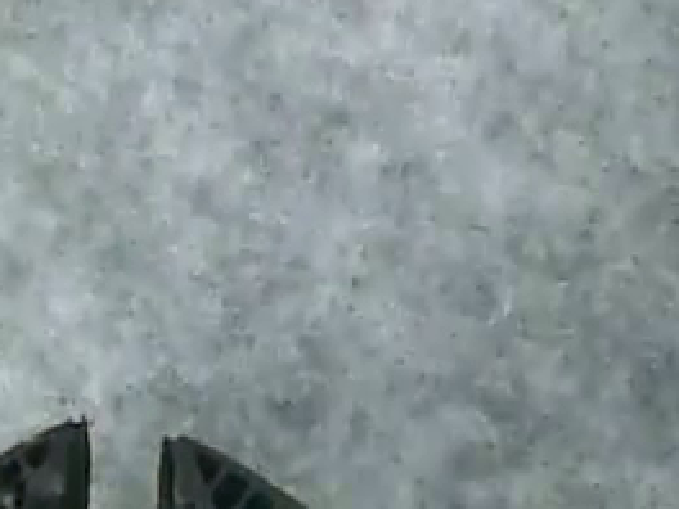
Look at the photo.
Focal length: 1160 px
distance camera the point at column 621, row 438
1) 28.4 cm
2) 7.1 cm
3) 3.6 cm
4) 14.2 cm
Answer: 4
I need the actual distance from the point at column 420, row 78 to the point at column 96, row 176, not the on-screen one.
1) 2.0 cm
2) 4.1 cm
Answer: 2
Compute the depth of the point at column 96, row 176 in camera coordinates.
1) 40.1 cm
2) 19.5 cm
3) 28.0 cm
4) 13.6 cm
Answer: 4
Quick sanity check: the point at column 96, row 487 more than 6 cm out from the camera?
1) No
2) Yes
Answer: 2
What's the distance to the point at column 420, row 78 from the camera position?
1) 8.8 cm
2) 39.0 cm
3) 14.5 cm
4) 23.8 cm
Answer: 3
Depth to the point at column 433, row 379, please.
1) 13.9 cm
2) 7.1 cm
Answer: 1
